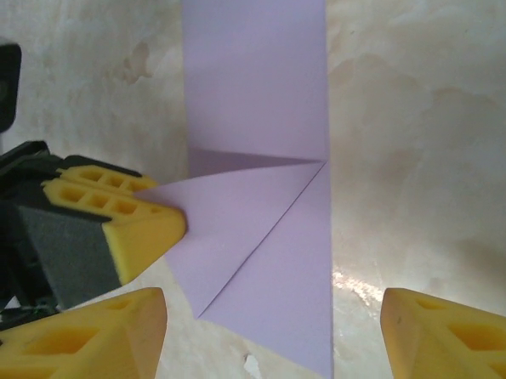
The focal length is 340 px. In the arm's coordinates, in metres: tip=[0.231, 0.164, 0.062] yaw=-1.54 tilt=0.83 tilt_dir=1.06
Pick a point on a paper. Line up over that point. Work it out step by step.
Paper: at (250, 264)
Where the gripper would land: (365, 261)
Gap right in the picture ≈ -0.066 m
Gap up in the picture ≈ -0.015 m
Picture right, in the arm's axes = (cos(yaw), sin(yaw)) = (cos(-1.54), sin(-1.54)) = (0.031, -1.000)
Picture up, in the arm's axes = (-sin(yaw), cos(yaw)) = (1.000, 0.031)
Move = gap right · picture right + gap up · picture up = -0.066 · (0.031, -1.000) + (-0.015) · (1.000, 0.031) = (-0.017, 0.066) m
Goal = tip + move = (0.231, 0.164) + (-0.017, 0.066) = (0.214, 0.230) m
Length of the move = √((-0.017)² + 0.066²) = 0.068 m
Lined up before the move (within 0.02 m)? 0.068 ≥ 0.02, so no
